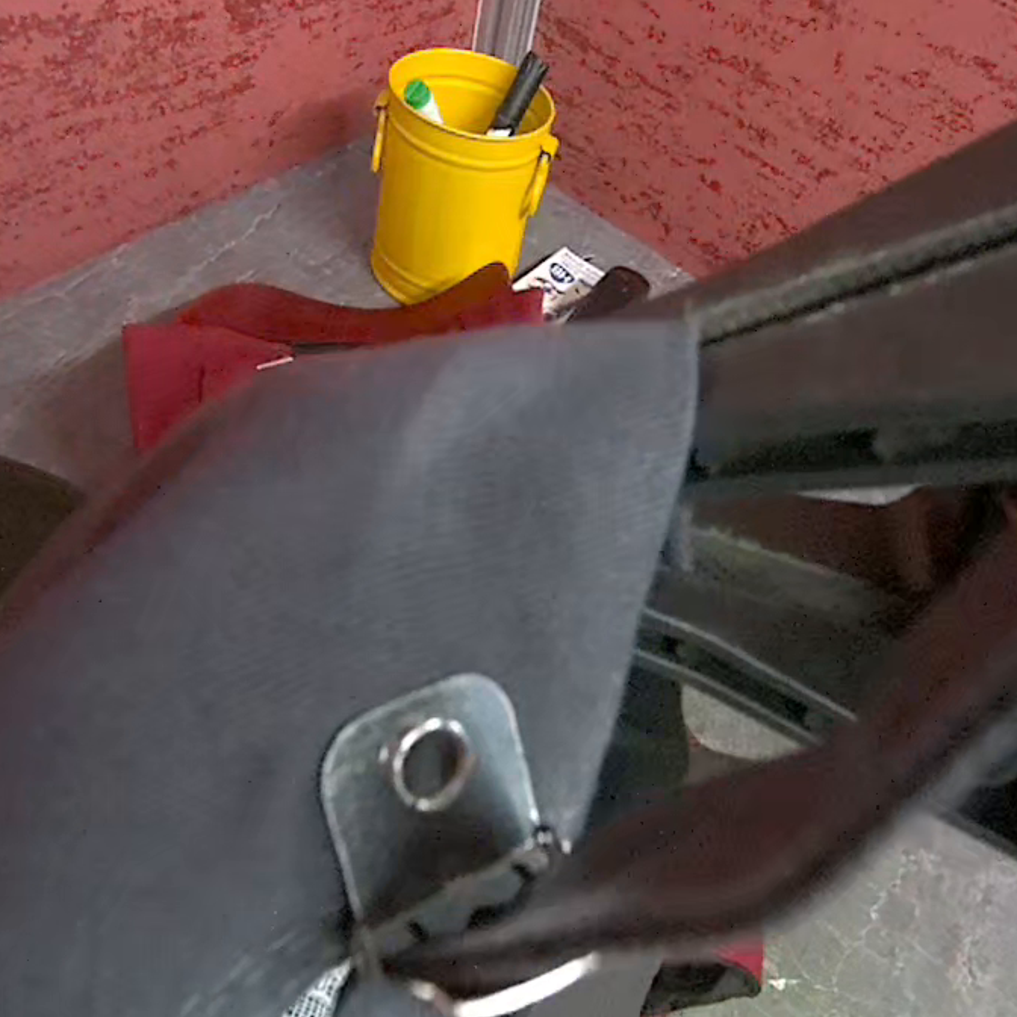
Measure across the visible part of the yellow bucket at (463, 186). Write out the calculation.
True size: about 9.9 cm
Edge pixels: (378, 174), (548, 177)
Apparent size = sqrt((548 - 378)^2 + (177 - 174)^2) = 170 px
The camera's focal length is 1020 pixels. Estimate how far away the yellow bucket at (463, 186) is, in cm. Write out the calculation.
Depth = focal length * true size / apparent size = 1020 * 9.9 / 170 = 59.4 cm
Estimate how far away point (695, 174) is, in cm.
76.1
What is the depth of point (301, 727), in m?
0.079
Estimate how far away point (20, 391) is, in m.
0.532
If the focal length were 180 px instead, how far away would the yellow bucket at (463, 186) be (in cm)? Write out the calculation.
Depth = focal length * true size / apparent size = 180 * 9.9 / 170 = 10.5 cm
